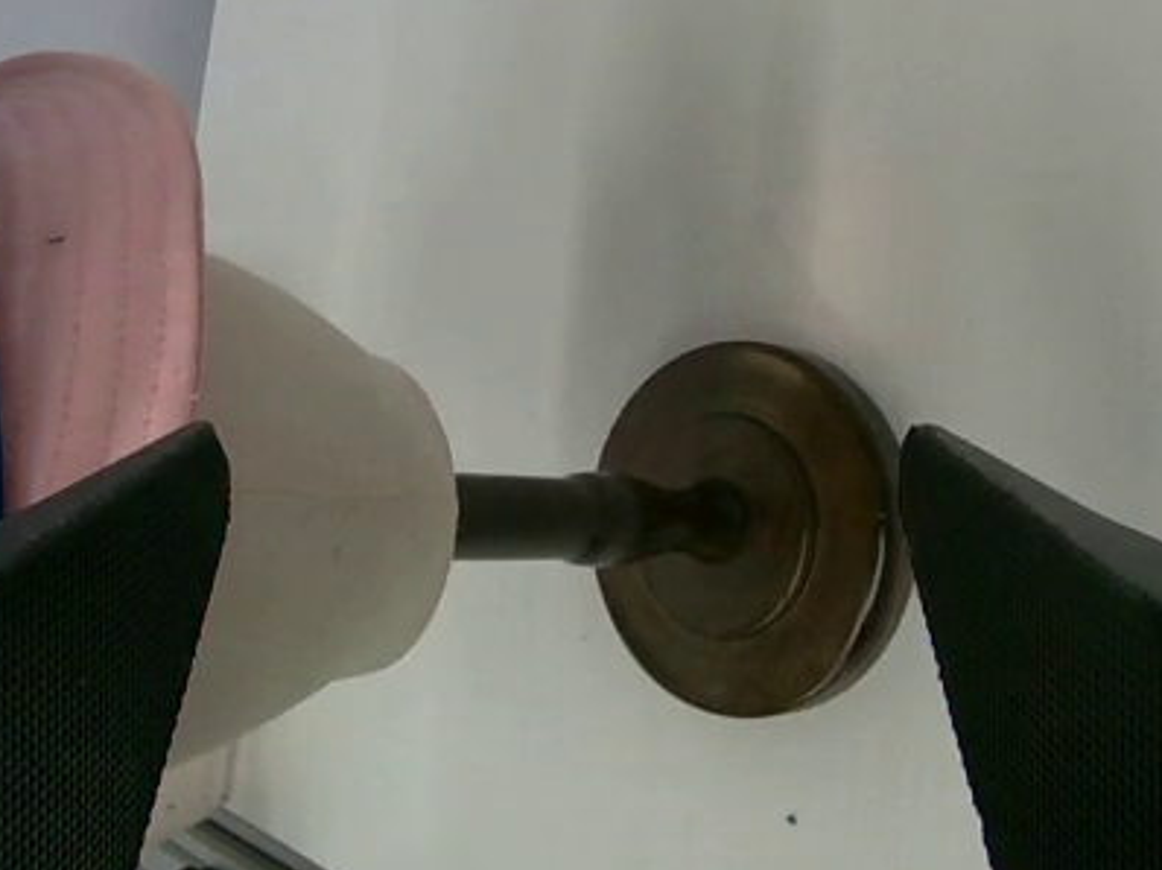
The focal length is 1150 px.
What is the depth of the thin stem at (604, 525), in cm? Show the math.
Real size ≈ 3.9 cm
Edge pixels: (604, 471), (604, 567)
Size in the image = 567 − 471 = 96 px
Depth = focal length × real size ÷ size in the image = 1150 × 3.9 ÷ 96 = 46.7 cm
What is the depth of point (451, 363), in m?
0.650
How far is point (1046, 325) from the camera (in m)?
0.414
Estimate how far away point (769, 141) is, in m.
0.514
